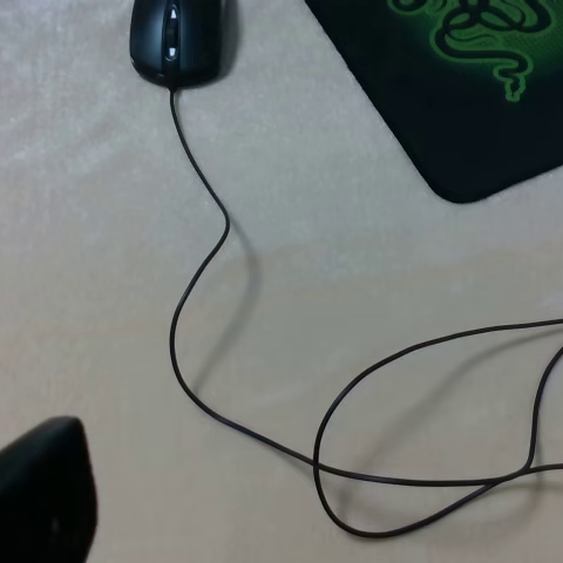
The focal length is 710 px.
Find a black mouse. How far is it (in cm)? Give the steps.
Location: (175, 34)
Endpoints: (130, 45), (221, 45)
Span in pixels = 221 - 130 = 91 px
Actual span: about 5.7 cm
Depth = focal length * actual span / span in pixels = 710 * 5.7 / 91 = 44.5 cm
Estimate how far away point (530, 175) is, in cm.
42.9
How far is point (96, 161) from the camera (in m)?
0.432
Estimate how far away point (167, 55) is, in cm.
45.4
